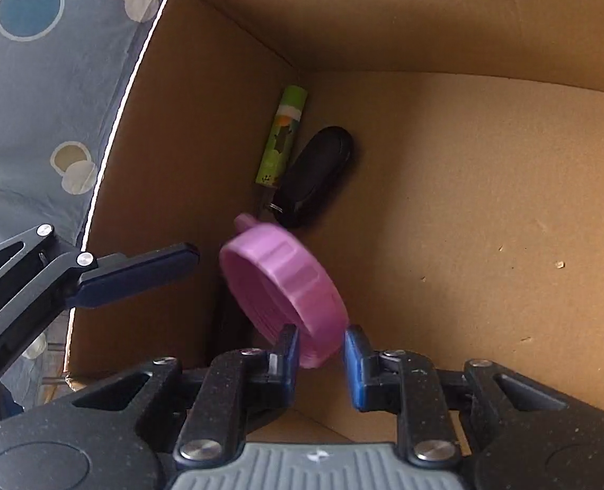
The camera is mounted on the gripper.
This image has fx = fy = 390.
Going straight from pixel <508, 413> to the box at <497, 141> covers 16.4 centimetres.
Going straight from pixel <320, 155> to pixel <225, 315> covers 11.8 centimetres.
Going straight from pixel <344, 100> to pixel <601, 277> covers 18.3 centimetres.
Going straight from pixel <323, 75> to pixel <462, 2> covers 12.9 centimetres.
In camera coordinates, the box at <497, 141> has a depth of 18.6 centimetres.
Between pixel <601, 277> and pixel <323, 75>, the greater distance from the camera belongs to pixel <323, 75>.
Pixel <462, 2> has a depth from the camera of 13.3 centimetres.
